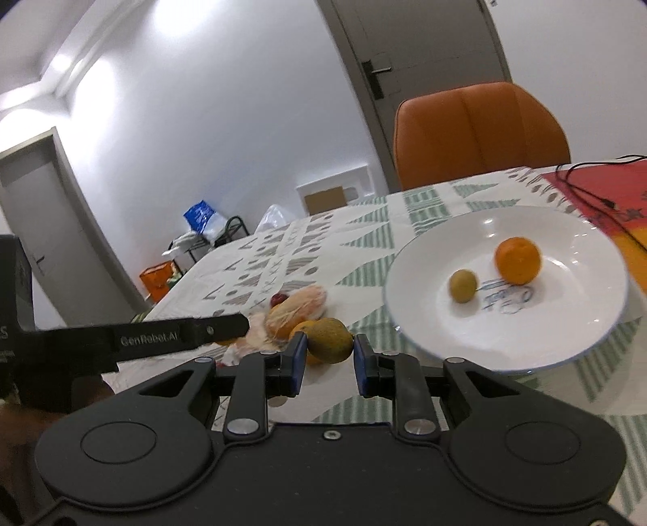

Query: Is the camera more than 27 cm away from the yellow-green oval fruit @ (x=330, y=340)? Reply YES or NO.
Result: NO.
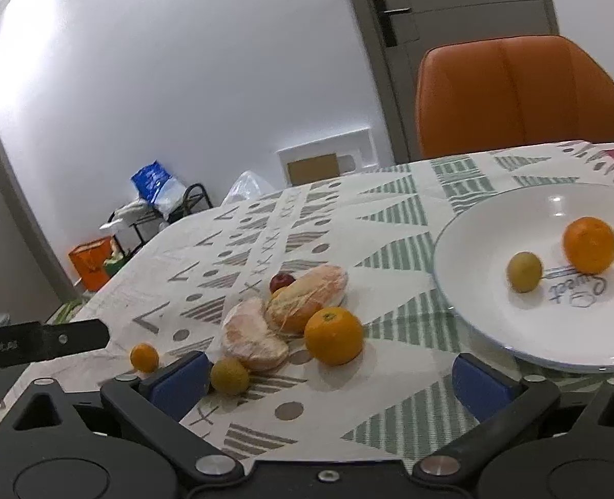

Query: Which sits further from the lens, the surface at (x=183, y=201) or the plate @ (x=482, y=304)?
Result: The surface at (x=183, y=201).
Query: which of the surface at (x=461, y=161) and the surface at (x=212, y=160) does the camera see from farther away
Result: The surface at (x=212, y=160).
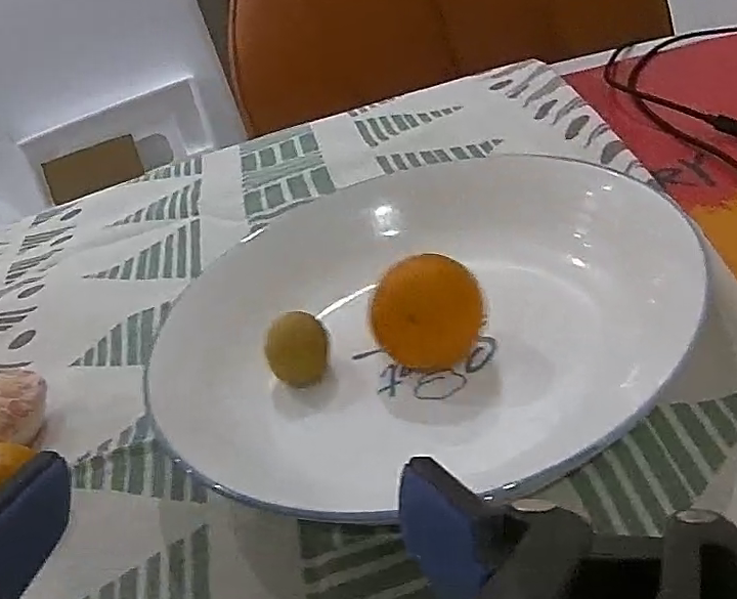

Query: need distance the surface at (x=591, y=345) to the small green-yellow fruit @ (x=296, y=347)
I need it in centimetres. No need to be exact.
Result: 11 cm.
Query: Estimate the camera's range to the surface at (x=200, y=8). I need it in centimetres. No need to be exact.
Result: 163 cm.
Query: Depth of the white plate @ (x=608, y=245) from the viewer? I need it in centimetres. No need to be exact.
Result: 29 cm.
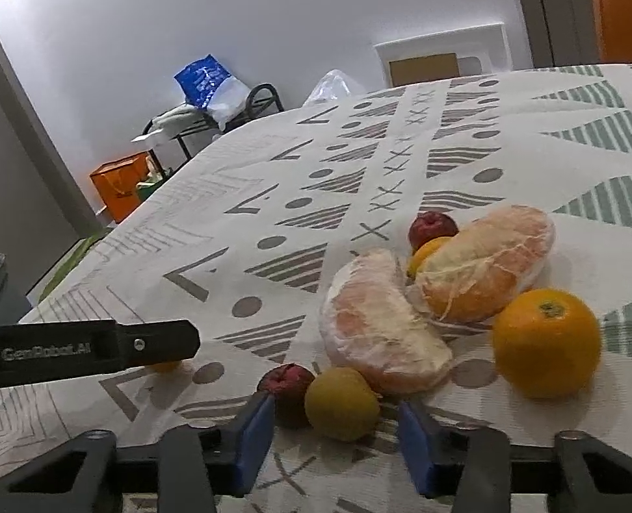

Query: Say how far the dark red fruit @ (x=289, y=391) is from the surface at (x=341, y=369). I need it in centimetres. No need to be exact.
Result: 2 cm.
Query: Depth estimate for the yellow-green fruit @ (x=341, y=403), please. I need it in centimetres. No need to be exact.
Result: 16 cm.
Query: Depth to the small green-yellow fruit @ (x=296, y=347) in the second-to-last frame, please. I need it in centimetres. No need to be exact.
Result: 29 cm.
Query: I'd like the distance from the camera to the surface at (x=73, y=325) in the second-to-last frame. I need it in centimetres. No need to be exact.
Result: 39 cm.
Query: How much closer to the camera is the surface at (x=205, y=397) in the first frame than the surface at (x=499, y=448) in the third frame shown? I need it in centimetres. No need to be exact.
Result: 17 cm.
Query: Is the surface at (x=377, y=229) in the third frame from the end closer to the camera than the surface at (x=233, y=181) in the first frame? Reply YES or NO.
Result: YES.
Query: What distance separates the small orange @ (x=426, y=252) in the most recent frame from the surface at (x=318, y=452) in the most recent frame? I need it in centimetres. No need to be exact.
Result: 10 cm.
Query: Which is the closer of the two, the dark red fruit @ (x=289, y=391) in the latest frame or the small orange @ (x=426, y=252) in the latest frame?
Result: The dark red fruit.
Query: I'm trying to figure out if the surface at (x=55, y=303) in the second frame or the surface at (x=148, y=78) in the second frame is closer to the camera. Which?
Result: The surface at (x=148, y=78) in the second frame.
